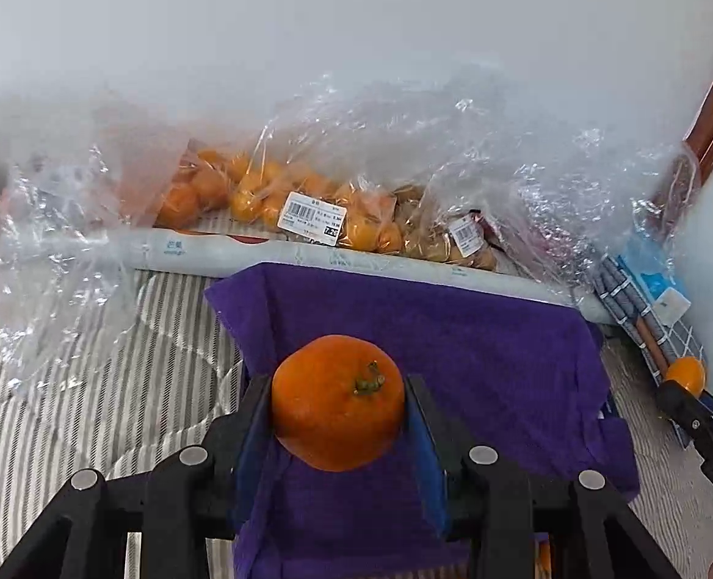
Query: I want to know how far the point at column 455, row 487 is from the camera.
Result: Somewhere near 6.9cm.
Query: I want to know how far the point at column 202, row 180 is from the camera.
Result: Somewhere near 32.6cm.
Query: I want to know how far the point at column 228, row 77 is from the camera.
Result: Somewhere near 30.7cm.
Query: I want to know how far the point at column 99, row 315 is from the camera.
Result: Somewhere near 23.6cm.
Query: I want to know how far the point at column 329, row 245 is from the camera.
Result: Somewhere near 33.6cm.
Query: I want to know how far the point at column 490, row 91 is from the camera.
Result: Somewhere near 35.2cm.
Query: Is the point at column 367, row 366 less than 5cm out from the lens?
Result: Nope.
